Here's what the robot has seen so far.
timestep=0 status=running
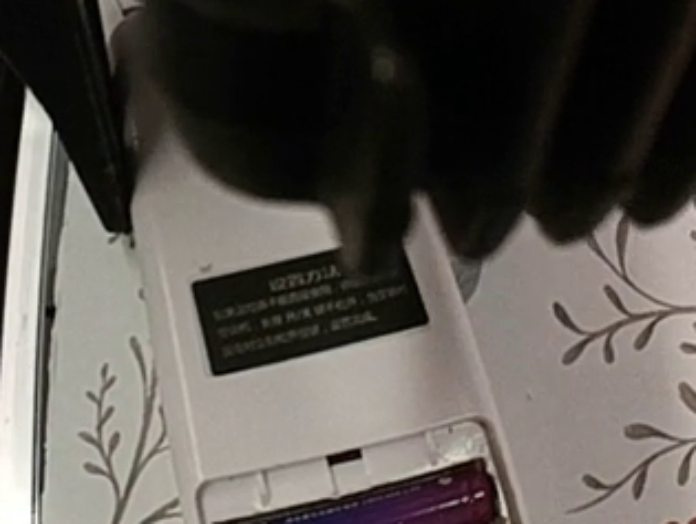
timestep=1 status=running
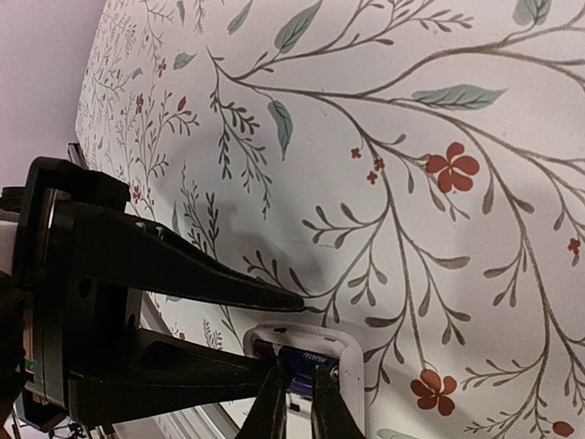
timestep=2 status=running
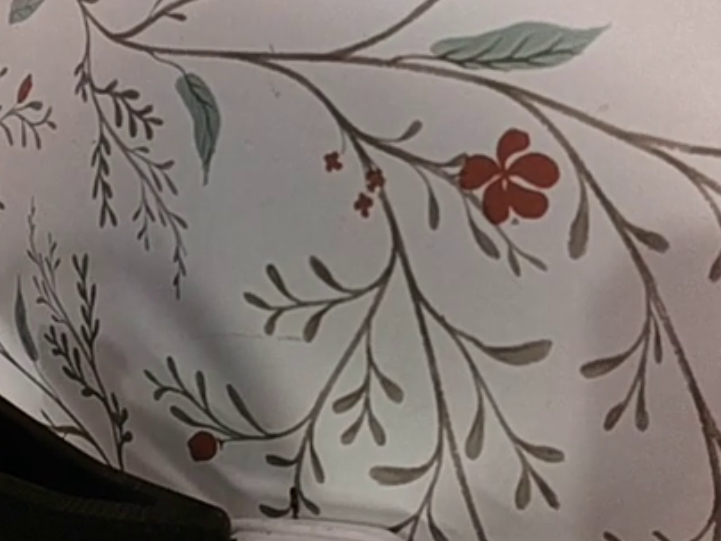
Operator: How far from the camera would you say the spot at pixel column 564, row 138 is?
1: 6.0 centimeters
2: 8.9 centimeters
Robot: 2: 8.9 centimeters
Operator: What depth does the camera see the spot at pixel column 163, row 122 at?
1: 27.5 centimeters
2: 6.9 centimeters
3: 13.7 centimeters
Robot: 3: 13.7 centimeters
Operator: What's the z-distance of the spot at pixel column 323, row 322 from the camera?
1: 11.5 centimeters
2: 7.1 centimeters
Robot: 1: 11.5 centimeters
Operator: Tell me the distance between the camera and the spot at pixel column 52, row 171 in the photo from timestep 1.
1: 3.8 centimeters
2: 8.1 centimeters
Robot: 2: 8.1 centimeters
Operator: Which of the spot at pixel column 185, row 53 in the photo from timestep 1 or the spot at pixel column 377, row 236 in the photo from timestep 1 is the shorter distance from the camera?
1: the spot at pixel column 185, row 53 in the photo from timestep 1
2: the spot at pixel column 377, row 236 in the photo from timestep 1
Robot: 2: the spot at pixel column 377, row 236 in the photo from timestep 1
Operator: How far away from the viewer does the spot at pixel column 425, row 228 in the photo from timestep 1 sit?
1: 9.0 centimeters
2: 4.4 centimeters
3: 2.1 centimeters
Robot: 1: 9.0 centimeters
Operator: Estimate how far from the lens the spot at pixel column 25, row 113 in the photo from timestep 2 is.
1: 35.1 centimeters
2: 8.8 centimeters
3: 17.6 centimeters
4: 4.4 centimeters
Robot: 3: 17.6 centimeters
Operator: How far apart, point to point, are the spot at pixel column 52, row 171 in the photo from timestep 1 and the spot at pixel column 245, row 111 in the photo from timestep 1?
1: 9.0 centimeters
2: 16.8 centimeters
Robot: 1: 9.0 centimeters
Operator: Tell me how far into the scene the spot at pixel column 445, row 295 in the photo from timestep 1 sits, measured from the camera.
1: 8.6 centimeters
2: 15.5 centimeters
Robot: 1: 8.6 centimeters
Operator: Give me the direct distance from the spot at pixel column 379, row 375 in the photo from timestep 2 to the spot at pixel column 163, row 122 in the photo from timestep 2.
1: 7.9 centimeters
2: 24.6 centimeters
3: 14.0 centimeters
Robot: 1: 7.9 centimeters
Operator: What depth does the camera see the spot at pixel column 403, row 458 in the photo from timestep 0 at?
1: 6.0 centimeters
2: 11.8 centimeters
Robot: 2: 11.8 centimeters
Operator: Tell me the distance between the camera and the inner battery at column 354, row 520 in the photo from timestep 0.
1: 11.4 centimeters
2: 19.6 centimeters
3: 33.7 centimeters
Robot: 1: 11.4 centimeters
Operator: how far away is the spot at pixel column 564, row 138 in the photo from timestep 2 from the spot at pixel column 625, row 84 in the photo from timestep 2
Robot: 1.3 centimeters
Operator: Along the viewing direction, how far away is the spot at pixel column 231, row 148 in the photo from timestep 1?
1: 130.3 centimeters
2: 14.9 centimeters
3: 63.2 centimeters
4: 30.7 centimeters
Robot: 2: 14.9 centimeters
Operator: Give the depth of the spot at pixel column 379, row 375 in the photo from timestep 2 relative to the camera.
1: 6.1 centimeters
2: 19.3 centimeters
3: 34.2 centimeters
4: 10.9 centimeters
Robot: 4: 10.9 centimeters
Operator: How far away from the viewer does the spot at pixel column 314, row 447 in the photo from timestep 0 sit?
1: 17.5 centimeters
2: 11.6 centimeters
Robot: 2: 11.6 centimeters
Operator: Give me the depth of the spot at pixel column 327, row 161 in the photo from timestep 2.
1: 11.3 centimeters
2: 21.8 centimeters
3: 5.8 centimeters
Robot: 1: 11.3 centimeters
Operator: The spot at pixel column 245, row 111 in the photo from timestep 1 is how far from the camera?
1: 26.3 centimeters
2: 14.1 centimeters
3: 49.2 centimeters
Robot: 2: 14.1 centimeters
